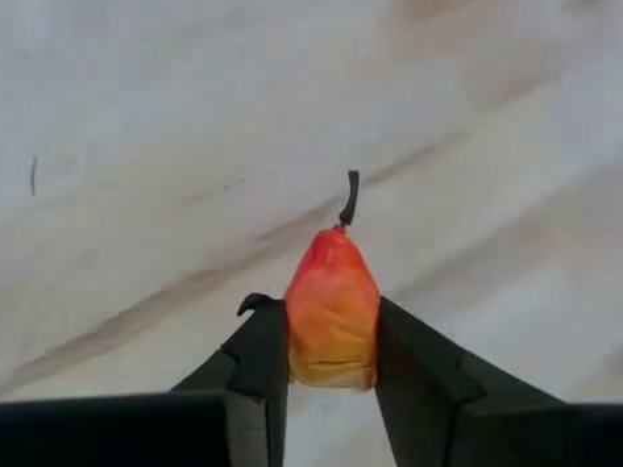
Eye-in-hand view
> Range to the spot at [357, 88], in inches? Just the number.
6
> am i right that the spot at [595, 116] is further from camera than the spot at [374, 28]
Yep.
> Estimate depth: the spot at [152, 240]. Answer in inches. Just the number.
6
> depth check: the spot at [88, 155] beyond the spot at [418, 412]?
Yep.
